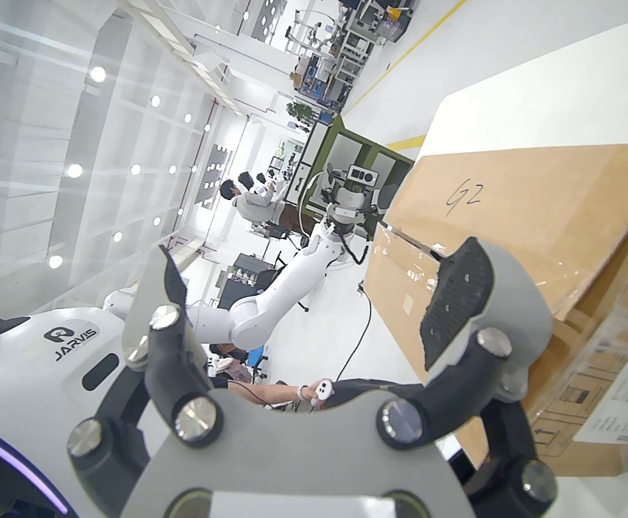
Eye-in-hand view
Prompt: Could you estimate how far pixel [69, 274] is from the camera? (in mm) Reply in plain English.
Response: From the viewpoint of this photo, pixel [69, 274] is 4581 mm away.

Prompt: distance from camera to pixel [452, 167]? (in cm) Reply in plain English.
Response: Pixel [452, 167] is at a depth of 32.6 cm.

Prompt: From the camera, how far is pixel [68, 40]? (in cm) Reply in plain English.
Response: In this image, the depth of pixel [68, 40] is roughly 293.6 cm.

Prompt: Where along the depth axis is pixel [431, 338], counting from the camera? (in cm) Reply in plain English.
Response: The camera is separated from pixel [431, 338] by 9.5 cm.

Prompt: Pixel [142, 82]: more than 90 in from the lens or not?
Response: yes

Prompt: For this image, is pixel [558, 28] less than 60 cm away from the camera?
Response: no

